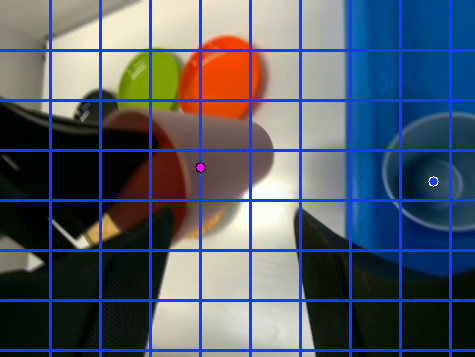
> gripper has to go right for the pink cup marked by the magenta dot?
No.
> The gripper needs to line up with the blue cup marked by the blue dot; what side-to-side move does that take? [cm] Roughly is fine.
21 cm to the right.
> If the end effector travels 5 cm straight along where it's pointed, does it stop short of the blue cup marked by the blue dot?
Yes.
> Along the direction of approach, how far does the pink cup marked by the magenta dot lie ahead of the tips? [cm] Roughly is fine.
2 cm.
